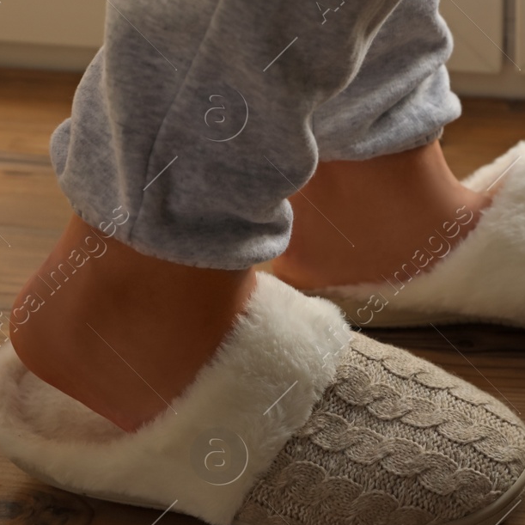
> What's the 3D distance the slipper @ [287, 438] to the fluffy white trim @ [182, 434]?
47 mm.
